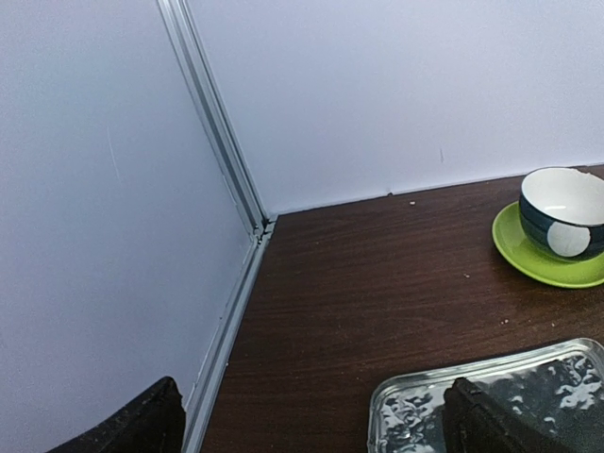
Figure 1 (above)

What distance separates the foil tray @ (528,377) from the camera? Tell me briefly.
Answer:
Looks like 18.0 cm.
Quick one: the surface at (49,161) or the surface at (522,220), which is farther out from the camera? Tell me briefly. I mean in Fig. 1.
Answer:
The surface at (522,220), it's more distant.
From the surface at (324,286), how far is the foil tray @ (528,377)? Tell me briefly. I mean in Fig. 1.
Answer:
Just about 21.9 cm.
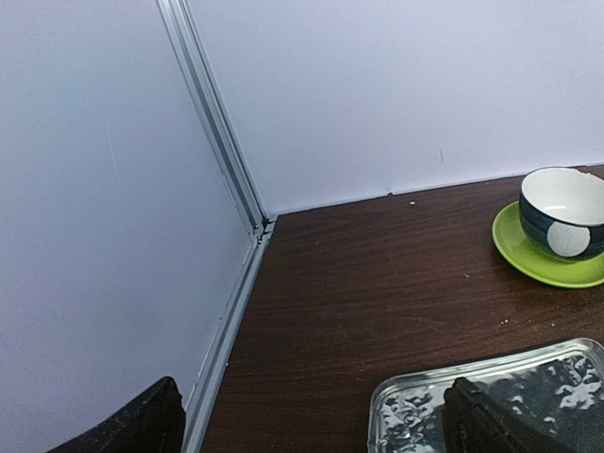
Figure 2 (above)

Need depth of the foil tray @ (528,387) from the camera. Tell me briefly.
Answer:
Around 17.3 cm.
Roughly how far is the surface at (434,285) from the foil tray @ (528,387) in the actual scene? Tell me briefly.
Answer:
Around 13.7 cm.
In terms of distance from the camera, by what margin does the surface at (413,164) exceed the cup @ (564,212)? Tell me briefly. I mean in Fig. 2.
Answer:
Estimated 18.4 cm.
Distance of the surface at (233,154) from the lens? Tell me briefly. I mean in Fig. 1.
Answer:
Depth: 46.8 cm.
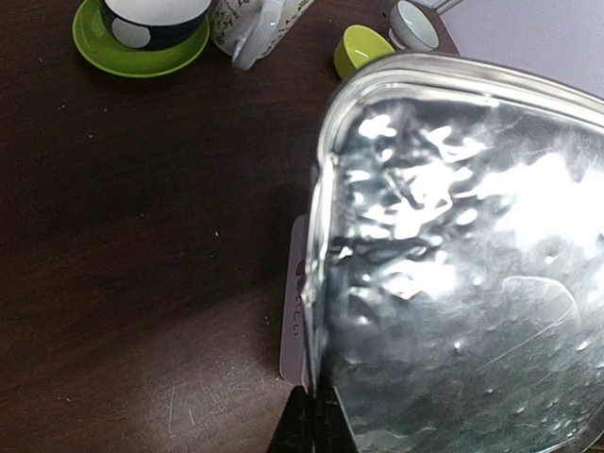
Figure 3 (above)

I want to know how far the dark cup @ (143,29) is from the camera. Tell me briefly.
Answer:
Roughly 20.6 cm.
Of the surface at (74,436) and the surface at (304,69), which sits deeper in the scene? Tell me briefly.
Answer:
The farther one is the surface at (304,69).
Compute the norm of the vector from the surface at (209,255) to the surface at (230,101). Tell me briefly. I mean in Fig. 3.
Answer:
It comes to 16.6 cm.
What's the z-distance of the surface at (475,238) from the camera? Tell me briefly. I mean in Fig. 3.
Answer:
About 9.7 cm.
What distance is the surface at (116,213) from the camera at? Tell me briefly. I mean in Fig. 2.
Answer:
I'd estimate 24.6 cm.
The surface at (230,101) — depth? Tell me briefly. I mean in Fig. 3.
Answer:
Somewhere near 31.4 cm.
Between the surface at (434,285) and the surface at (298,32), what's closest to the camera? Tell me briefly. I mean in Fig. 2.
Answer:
The nearer one is the surface at (434,285).
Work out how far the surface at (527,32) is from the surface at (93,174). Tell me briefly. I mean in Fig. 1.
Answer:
The distance is about 55.3 cm.
